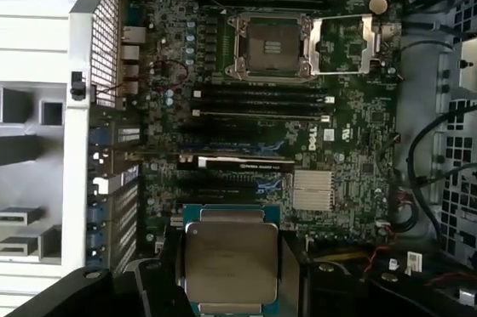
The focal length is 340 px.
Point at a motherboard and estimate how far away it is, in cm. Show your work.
Location: (269, 76)
Edge pixels: (135, 108), (395, 106)
Size in pixels = sqrt((395 - 135)**2 + (108 - 106)**2) = 260 px
True size ~ 29.3 cm
Depth = focal length * true size / size in pixels = 340 * 29.3 / 260 = 38.3 cm
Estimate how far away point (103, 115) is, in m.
0.302
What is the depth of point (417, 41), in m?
0.387
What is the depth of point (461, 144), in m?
0.363
